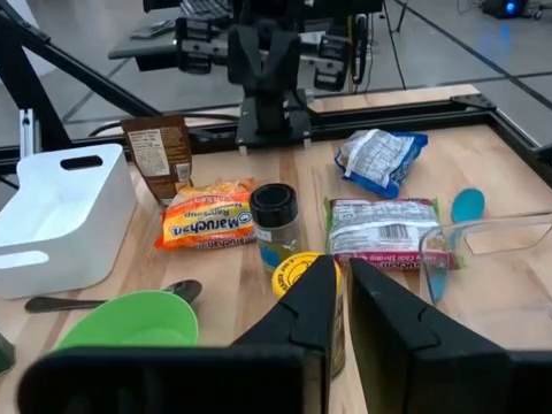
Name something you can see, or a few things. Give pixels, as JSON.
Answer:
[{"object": "yellow-lidded jar", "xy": [292, 276]}]

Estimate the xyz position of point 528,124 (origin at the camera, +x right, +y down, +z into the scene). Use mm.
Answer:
(1716, -560, 2392)

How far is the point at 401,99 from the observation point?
72.8cm

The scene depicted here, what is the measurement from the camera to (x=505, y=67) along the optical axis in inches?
126.27

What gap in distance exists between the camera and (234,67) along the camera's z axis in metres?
0.391

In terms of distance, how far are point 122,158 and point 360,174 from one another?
0.320 m

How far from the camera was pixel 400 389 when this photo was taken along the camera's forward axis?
0.201ft

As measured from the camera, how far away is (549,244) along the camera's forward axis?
0.388 metres

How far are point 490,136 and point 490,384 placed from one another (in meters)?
0.647

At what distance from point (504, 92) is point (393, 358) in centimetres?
342.5

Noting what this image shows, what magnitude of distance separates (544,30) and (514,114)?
2.277 metres

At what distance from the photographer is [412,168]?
53.7 cm

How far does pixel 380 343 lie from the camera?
72 mm

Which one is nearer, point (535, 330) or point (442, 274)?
point (535, 330)

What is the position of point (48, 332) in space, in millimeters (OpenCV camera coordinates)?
(-229, 128, 396)

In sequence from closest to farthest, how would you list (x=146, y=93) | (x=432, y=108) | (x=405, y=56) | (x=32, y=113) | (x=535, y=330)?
(x=535, y=330)
(x=32, y=113)
(x=432, y=108)
(x=146, y=93)
(x=405, y=56)

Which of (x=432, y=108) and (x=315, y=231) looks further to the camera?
(x=432, y=108)

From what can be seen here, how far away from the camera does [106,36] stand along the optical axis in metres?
3.622
